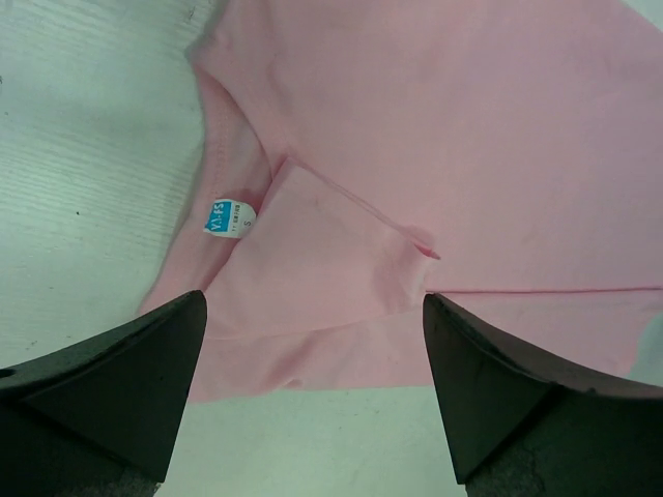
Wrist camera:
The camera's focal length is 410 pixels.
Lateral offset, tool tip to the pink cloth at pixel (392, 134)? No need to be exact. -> About 4 cm to the right.
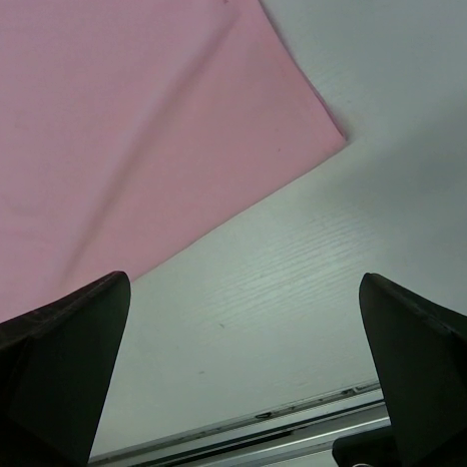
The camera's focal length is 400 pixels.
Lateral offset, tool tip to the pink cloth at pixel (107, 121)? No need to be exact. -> About 11 cm to the left.
